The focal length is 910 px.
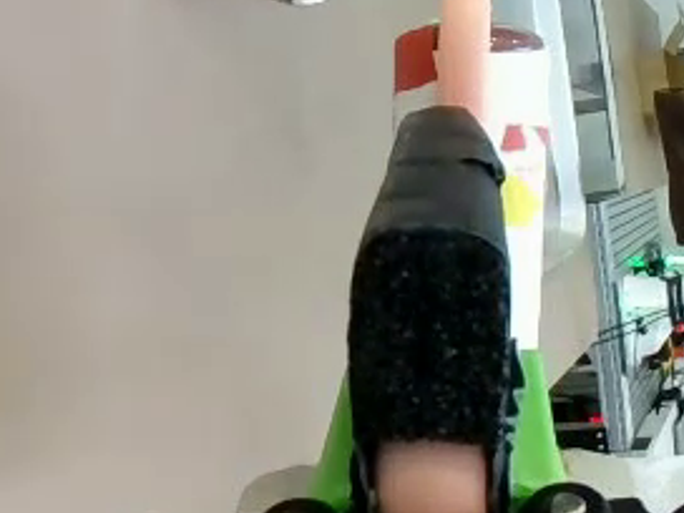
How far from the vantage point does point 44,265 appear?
0.331 meters

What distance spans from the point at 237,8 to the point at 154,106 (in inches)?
3.81

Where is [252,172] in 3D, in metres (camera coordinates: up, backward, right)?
(0.043, -0.465, -0.046)

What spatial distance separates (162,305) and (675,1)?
4.233m

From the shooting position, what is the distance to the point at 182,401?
399 millimetres

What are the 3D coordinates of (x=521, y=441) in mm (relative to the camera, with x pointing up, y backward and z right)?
(-26, -123, 25)

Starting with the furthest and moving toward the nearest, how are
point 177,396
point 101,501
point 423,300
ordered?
1. point 177,396
2. point 101,501
3. point 423,300

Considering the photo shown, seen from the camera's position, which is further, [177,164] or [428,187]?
[177,164]

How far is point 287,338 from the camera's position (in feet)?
1.581

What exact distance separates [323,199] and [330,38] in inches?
4.09

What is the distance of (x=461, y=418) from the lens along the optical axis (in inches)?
4.28

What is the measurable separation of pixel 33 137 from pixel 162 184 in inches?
3.07

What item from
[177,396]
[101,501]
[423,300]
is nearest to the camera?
[423,300]

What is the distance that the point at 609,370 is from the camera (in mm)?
2299

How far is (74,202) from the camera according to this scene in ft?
1.140

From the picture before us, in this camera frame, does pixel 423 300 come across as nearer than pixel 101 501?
Yes

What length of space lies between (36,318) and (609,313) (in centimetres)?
213.2

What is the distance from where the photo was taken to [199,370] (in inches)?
16.20

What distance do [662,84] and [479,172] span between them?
276.3cm

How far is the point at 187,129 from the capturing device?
41.7 cm

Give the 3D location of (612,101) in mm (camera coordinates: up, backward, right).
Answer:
(389, -2212, 686)

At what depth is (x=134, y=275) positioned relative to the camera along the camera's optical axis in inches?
14.82
